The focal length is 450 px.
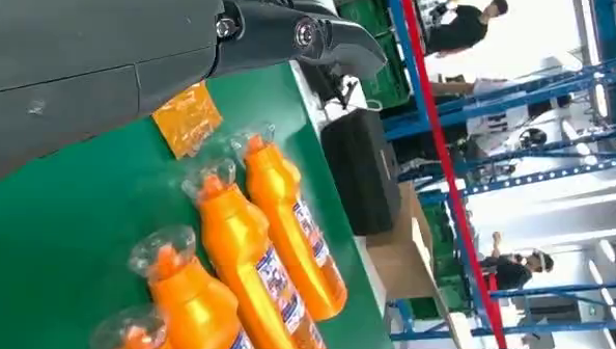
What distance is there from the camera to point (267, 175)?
1.925 feet

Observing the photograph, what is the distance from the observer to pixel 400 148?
2773mm

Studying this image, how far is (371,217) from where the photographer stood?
947mm

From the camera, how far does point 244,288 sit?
47.3cm

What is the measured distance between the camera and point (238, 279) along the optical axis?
1.550ft

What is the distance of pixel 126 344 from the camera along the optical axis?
1.126 feet

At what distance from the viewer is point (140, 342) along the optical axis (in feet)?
1.137

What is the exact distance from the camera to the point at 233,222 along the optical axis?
479mm

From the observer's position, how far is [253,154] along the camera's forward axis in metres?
0.591
